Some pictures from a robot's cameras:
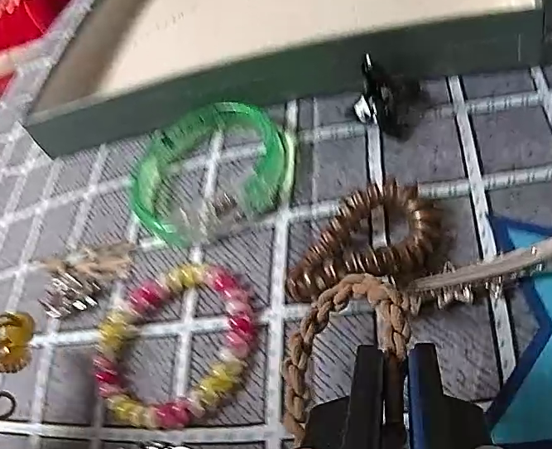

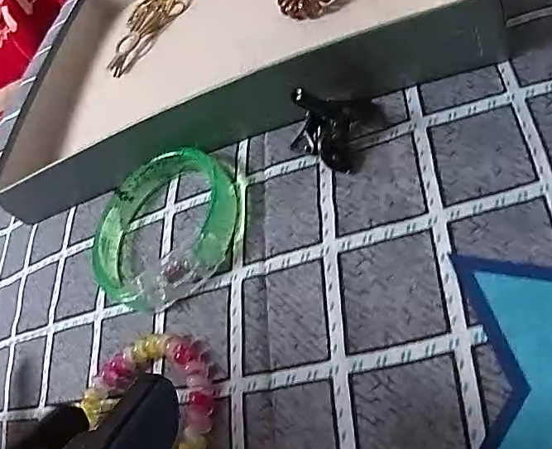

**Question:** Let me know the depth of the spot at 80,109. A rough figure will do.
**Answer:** about 328 mm

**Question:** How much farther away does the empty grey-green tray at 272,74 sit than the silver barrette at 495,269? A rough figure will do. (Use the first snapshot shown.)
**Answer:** about 71 mm

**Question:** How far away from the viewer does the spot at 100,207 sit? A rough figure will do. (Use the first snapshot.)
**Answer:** about 257 mm

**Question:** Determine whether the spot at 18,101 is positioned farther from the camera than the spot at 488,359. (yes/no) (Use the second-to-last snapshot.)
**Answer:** yes

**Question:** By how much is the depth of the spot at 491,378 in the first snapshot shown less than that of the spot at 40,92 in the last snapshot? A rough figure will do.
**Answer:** 185 mm

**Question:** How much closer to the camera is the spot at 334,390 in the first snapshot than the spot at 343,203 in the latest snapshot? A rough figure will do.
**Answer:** 25 mm

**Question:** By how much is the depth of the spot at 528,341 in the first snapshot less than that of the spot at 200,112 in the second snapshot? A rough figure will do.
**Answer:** 68 mm

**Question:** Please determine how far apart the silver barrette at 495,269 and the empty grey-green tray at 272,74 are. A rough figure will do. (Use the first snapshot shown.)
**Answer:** about 133 mm

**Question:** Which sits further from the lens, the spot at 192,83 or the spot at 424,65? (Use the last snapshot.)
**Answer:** the spot at 192,83

